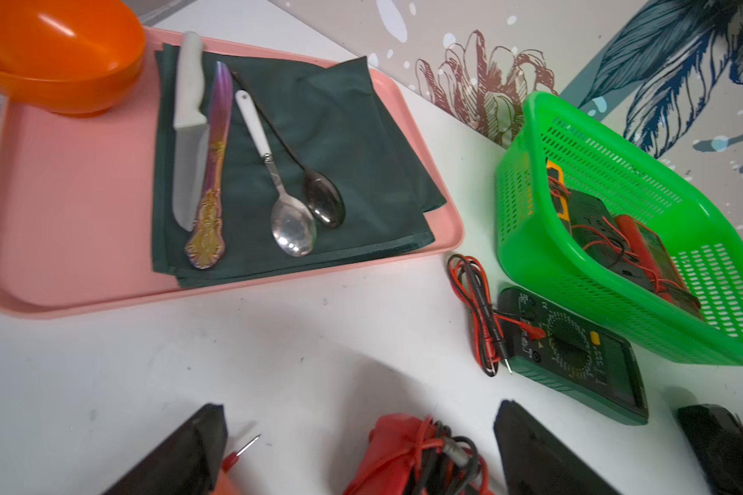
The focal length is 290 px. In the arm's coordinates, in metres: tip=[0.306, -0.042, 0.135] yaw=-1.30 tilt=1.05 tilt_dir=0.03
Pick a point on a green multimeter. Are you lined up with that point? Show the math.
Green multimeter: pixel (579, 351)
Going straight down, the gripper lands at: (291, 423)
Gap right in the image ≈ 0.273 m
Gap up in the image ≈ 0.058 m
Image right, in the arm's axes = (cos(yaw), sin(yaw)) = (cos(-1.30), sin(-1.30)) = (0.267, -0.964)
Image up, in the arm's axes = (-sin(yaw), cos(yaw)) = (0.964, 0.267)
Move = gap right × image right + gap up × image up = 0.273 × (0.267, -0.964) + 0.058 × (0.964, 0.267) = (0.129, -0.248) m
Goal = tip + move = (0.306, -0.042) + (0.129, -0.248) = (0.435, -0.290) m
Distance to move = √(0.129² + (-0.248)²) = 0.280 m
Lined up (within 0.02 m)? 0.280 ≥ 0.02, so no
